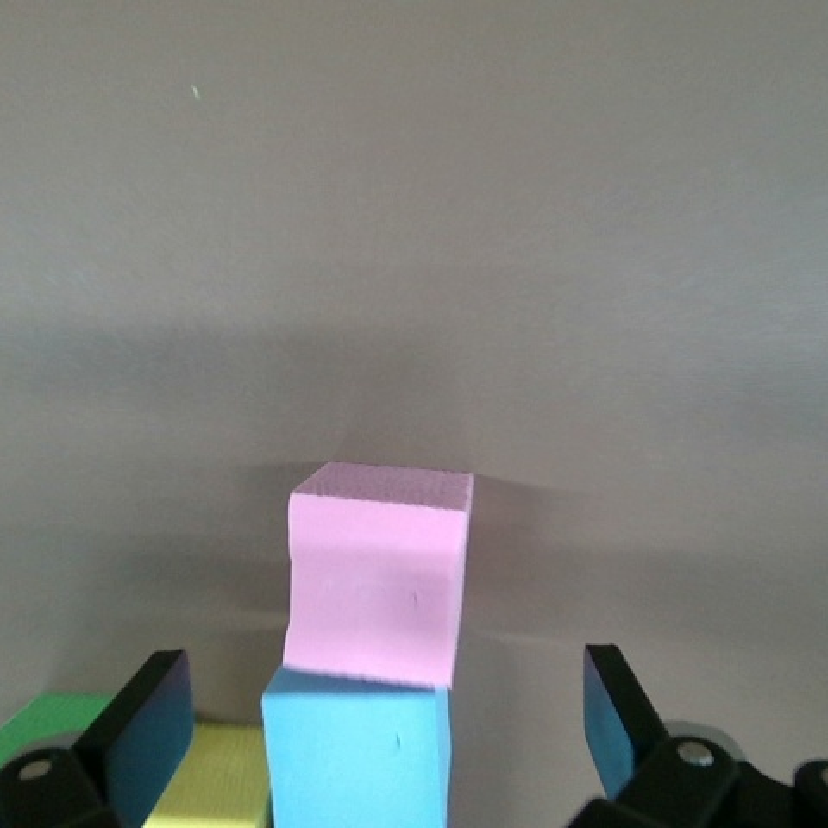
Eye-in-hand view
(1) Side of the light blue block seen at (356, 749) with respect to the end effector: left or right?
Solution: left
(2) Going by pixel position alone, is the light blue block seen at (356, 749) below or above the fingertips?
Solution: below
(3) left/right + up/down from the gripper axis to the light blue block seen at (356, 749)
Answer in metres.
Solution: left: 0.015 m, down: 0.061 m
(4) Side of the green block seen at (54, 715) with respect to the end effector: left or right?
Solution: left
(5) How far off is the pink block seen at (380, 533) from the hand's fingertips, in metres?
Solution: 0.056 m
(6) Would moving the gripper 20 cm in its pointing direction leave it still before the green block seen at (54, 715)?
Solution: no
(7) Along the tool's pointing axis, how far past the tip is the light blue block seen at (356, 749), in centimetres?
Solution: 5.7 cm
